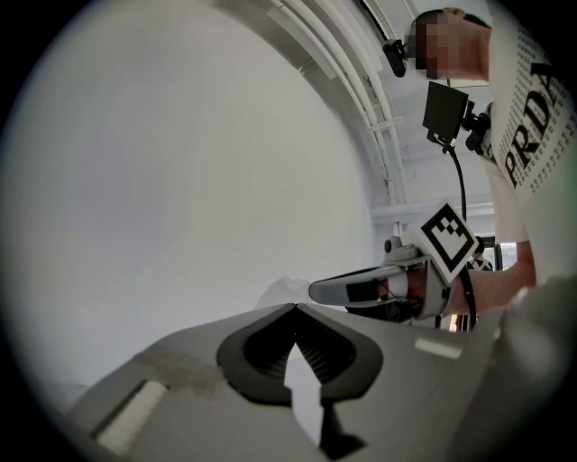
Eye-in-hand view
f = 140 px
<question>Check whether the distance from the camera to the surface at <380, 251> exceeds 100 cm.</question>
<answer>yes</answer>
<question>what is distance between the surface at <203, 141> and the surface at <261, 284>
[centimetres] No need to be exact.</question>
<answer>Straight line: 49 cm.</answer>
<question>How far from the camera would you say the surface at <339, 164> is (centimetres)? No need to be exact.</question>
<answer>About 102 cm from the camera.</answer>
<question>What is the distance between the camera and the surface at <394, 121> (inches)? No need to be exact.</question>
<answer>Looks like 41 in.</answer>
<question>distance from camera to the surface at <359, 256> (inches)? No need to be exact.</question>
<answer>Estimated at 49 in.</answer>
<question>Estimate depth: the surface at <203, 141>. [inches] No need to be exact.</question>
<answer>That's 12 in.</answer>
